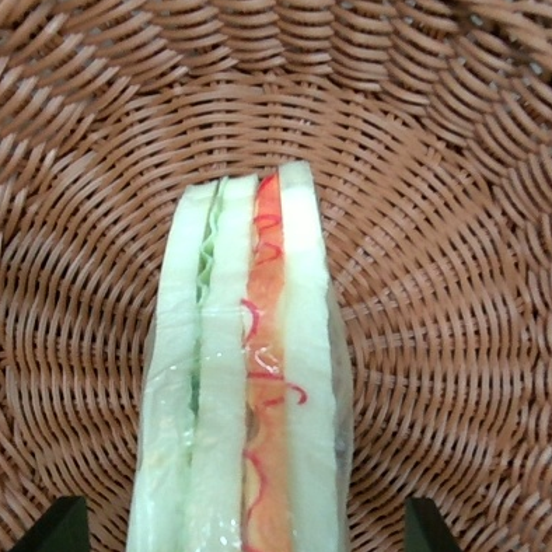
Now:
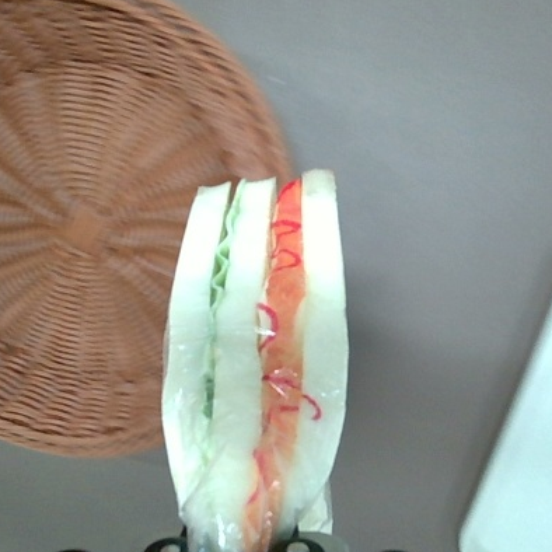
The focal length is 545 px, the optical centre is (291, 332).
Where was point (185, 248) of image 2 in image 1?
moved
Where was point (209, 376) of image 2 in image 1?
moved
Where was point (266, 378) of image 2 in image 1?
moved
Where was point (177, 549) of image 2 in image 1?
on the gripper
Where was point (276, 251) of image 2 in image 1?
moved
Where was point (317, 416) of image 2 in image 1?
moved
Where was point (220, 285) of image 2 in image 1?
moved
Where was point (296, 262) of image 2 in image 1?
moved
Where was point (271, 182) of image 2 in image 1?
moved
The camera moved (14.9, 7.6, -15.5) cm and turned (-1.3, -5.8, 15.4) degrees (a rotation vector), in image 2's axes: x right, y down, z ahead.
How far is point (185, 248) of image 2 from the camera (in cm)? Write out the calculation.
In image 1: it moved, so can't triangulate
Depth by eye ≈ 16.2 cm
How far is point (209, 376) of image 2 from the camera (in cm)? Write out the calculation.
In image 1: it moved, so can't triangulate
Depth by eye ≈ 13.8 cm
